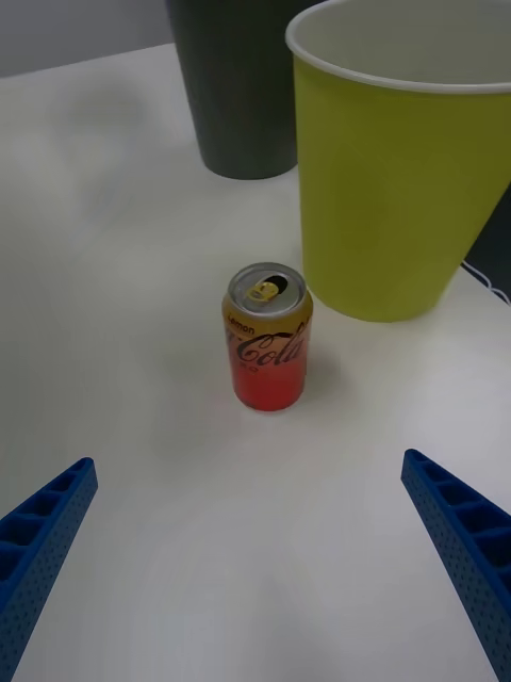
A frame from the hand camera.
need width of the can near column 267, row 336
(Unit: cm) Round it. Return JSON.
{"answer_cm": 6}

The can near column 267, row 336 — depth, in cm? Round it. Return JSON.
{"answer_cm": 28}

